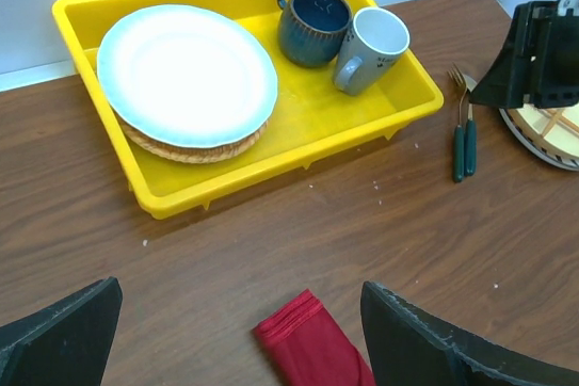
Give the depth of the red napkin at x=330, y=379 relative to the camera.

37.4 cm or so.

How far are you from the pale mug at x=376, y=37? Measure from the fingertips.

43.2 cm.

which way to nudge the arm for the red napkin, left or right

Easy: right.

